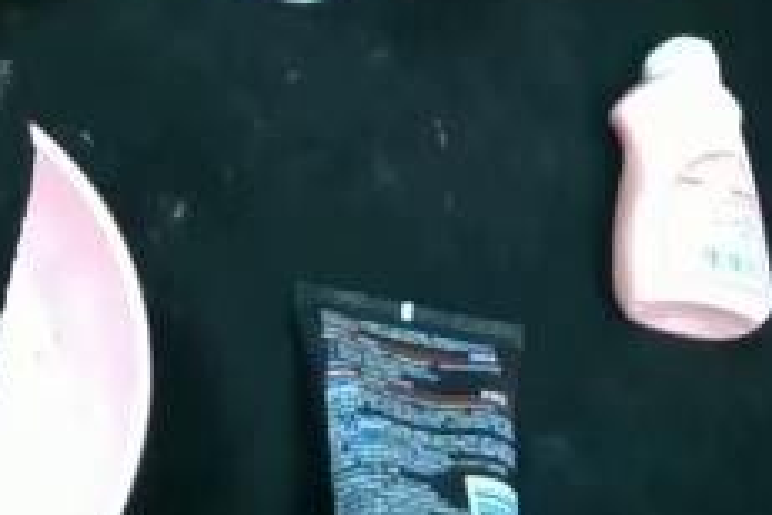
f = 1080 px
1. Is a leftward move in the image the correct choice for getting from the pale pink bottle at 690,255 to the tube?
yes
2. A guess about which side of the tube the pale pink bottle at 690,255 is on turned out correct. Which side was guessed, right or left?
right
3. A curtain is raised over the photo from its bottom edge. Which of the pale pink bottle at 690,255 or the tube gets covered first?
the tube
